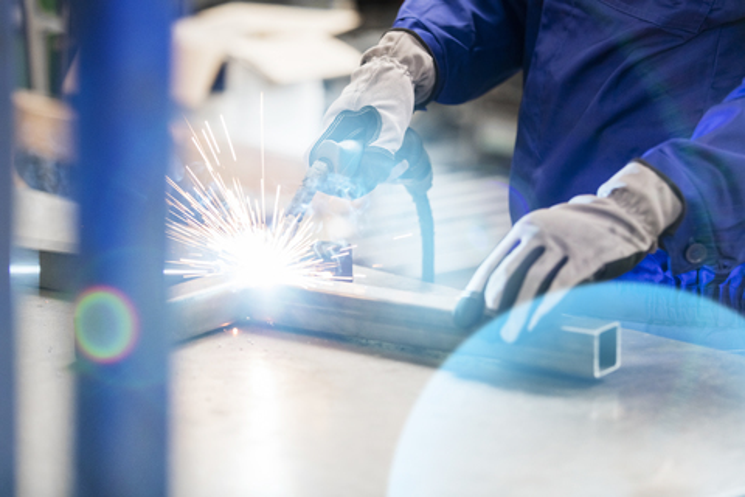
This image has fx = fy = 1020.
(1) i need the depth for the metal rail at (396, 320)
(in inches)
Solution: 38.8 in
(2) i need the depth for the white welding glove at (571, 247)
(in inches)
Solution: 37.1 in
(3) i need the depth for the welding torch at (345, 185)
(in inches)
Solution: 47.6 in
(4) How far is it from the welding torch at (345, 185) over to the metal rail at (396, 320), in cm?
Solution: 27.0 cm
